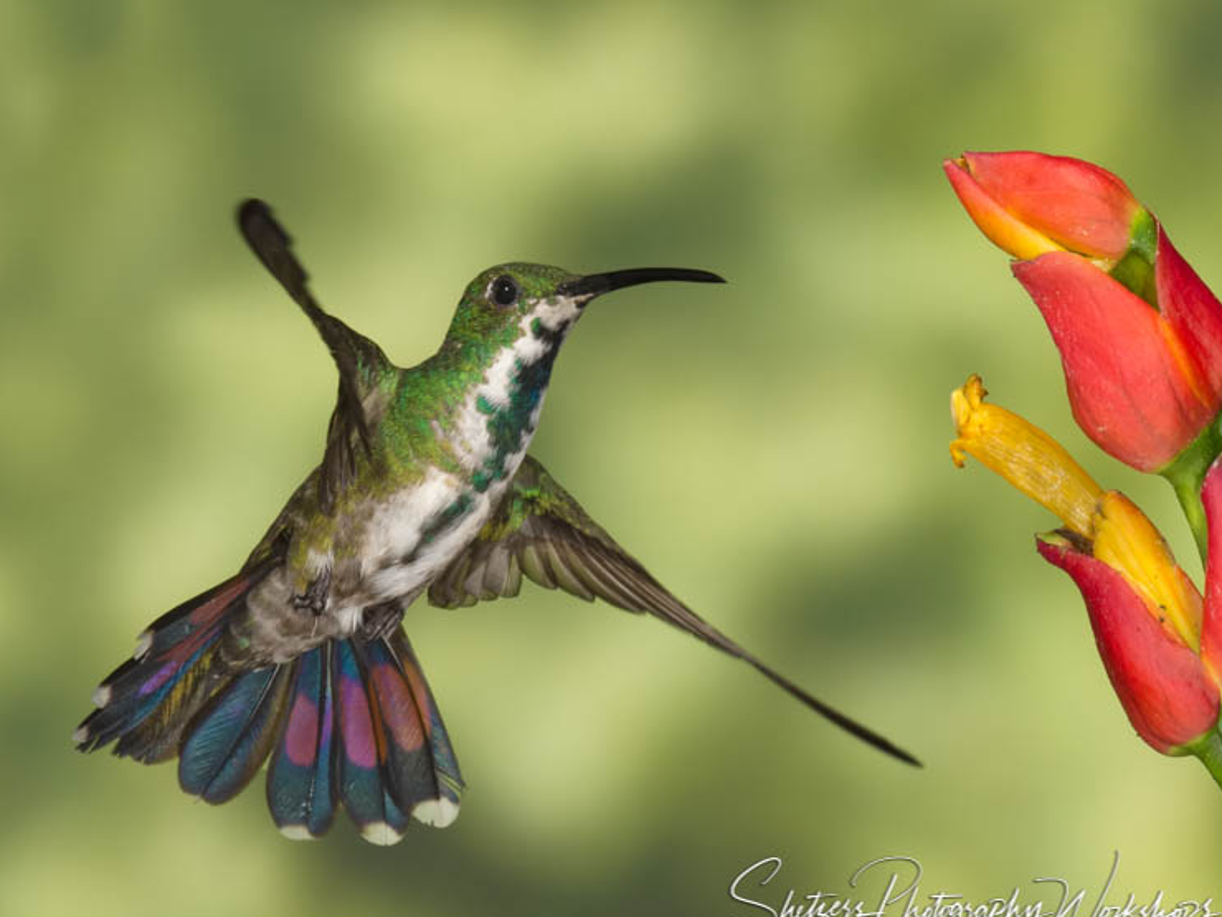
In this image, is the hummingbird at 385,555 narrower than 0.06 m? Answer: no
